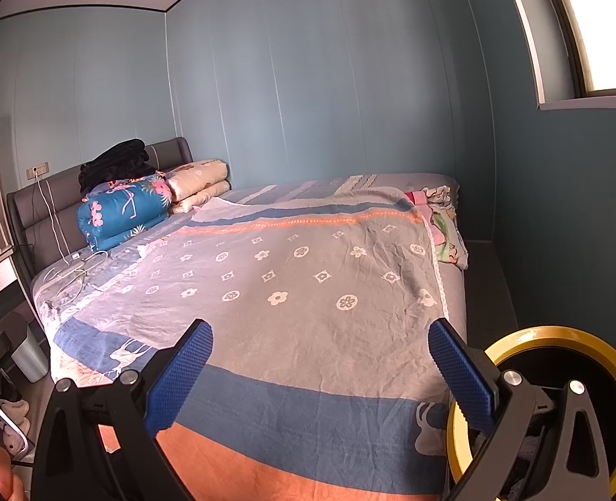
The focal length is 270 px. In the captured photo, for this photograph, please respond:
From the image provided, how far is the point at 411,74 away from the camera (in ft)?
4.257

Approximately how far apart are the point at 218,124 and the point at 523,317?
2.503 metres

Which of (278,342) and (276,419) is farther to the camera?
(278,342)

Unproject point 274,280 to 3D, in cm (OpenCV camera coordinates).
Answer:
(-8.3, 7.4, 66.6)

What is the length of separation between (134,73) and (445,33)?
2644 mm

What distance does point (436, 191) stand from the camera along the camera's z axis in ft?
3.007

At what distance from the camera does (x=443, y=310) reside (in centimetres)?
43.0

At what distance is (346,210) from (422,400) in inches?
29.03

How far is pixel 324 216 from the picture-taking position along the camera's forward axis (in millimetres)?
944

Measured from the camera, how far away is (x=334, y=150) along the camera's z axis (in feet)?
5.783

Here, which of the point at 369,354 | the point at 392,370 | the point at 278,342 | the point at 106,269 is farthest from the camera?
the point at 106,269

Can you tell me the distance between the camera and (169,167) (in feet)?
7.232

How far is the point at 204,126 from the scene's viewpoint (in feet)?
7.104

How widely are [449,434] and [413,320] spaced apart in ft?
0.818

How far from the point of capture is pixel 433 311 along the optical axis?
42.0 centimetres

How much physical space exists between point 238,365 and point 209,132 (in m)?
2.301

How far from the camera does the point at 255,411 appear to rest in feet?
1.052

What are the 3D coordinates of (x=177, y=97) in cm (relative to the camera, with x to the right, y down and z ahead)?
(-133.8, -152.1, 216.2)

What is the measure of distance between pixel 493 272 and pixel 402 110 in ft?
3.618

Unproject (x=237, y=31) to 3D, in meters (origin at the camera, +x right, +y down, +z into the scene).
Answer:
(-0.615, -1.788, 1.611)

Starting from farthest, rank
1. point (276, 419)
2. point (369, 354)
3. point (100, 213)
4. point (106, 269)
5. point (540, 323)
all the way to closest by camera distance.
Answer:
point (100, 213) → point (106, 269) → point (540, 323) → point (369, 354) → point (276, 419)

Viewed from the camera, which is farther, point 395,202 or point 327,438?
point 395,202

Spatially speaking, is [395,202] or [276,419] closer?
[276,419]
